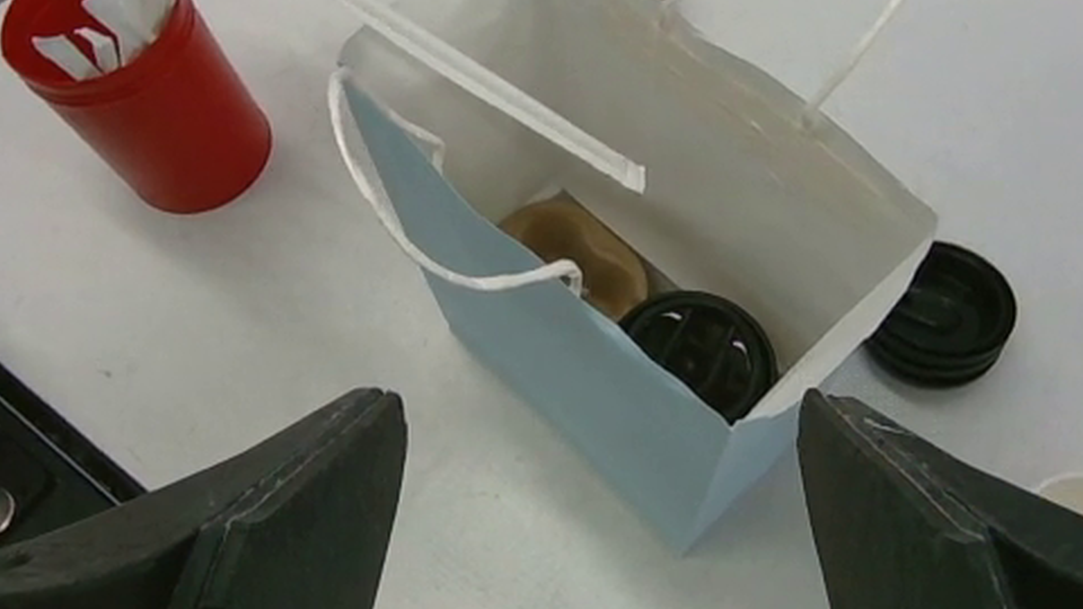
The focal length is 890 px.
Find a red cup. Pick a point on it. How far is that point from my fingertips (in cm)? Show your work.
Where the fingertips would meet: pixel (584, 361), depth ≈ 14.9 cm
Red cup: pixel (159, 107), depth ≈ 53.0 cm
Ahead = object depth - fingertip depth = 53.0 - 14.9 = 38.1 cm
Right of the fingertips ≈ -26.3 cm
Down from the fingertips ≈ -10.4 cm
Straight-line distance = √(ahead² + right² + down²) = √(38.1² + (-26.3)² + (-10.4)²) = 47.4 cm
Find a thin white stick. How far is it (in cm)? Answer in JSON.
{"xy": [427, 55], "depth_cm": 33.1}
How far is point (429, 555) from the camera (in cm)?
52.2
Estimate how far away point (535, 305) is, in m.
0.351
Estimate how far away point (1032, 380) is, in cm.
55.7
